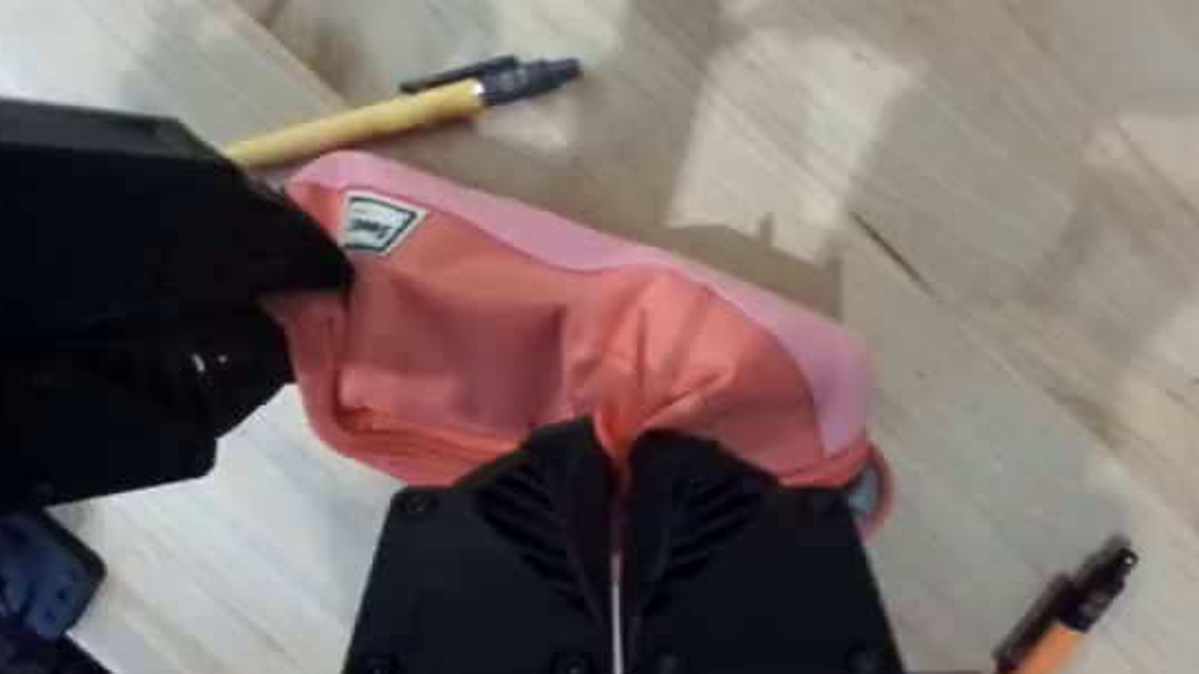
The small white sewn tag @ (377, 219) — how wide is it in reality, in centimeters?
approximately 2.0cm
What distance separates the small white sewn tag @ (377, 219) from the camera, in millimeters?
approximately 237mm
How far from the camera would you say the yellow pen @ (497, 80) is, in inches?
approximately 10.3in
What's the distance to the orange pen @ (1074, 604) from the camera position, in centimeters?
approximately 27.4cm
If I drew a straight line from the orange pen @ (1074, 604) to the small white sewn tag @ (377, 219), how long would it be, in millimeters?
approximately 260mm
